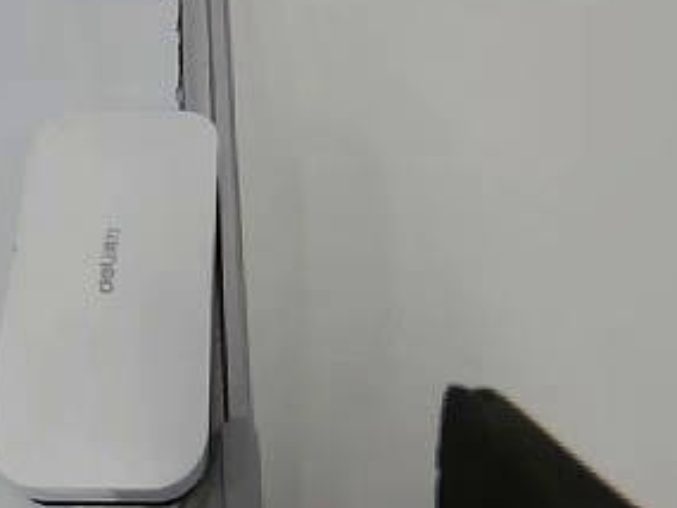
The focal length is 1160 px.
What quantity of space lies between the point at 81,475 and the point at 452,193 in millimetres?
166

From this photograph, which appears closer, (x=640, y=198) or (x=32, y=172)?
(x=32, y=172)

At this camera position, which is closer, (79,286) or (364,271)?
(79,286)

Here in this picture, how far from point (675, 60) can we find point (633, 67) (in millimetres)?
16

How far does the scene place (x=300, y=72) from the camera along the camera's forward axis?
43.3cm

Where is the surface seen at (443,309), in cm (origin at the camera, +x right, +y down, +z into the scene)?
(3.3, 1.8, 38.0)

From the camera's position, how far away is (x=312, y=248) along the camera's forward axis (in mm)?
391

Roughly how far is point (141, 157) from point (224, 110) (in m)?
0.057

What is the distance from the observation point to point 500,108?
0.427 meters

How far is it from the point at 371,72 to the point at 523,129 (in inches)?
2.30

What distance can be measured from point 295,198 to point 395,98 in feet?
0.188

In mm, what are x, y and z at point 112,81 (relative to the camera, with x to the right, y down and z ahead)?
(-82, -63, 418)

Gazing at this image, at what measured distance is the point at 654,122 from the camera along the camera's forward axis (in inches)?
16.75

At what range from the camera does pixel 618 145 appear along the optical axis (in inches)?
16.49

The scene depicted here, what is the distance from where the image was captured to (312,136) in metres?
0.417

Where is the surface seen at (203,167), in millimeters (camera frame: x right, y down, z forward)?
(-42, -27, 364)

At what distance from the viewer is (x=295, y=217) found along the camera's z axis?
0.397m

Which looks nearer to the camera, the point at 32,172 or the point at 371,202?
the point at 32,172

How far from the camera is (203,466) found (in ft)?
1.042

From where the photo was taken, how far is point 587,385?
0.368 meters

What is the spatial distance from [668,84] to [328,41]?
121 mm
